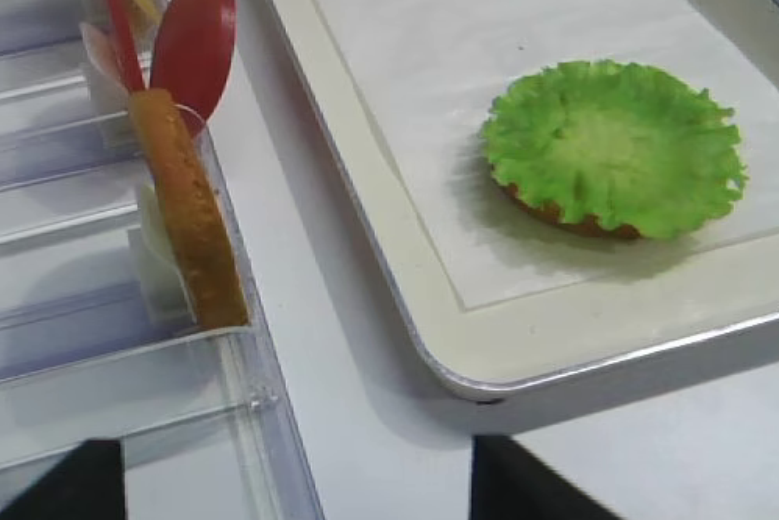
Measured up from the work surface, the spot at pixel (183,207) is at 9 cm.
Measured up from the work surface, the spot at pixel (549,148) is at 2 cm.
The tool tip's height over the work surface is 16 cm.
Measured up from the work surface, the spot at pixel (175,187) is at 9 cm.
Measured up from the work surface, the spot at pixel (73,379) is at 0 cm.
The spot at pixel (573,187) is 2 cm above the work surface.
